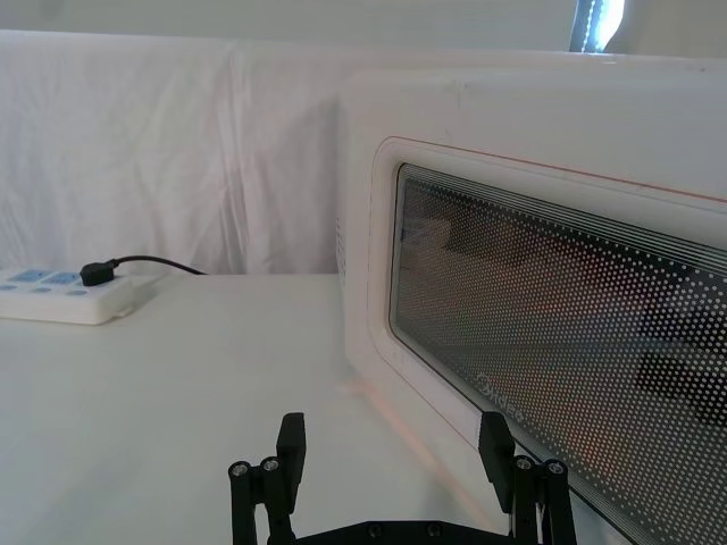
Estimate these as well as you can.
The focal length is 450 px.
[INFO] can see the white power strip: Yes
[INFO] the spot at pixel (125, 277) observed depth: 52.7 cm
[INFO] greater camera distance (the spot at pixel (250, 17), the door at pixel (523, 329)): The spot at pixel (250, 17)
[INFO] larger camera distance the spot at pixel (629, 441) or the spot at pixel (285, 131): The spot at pixel (285, 131)
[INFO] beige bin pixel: Not found
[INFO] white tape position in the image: Not visible
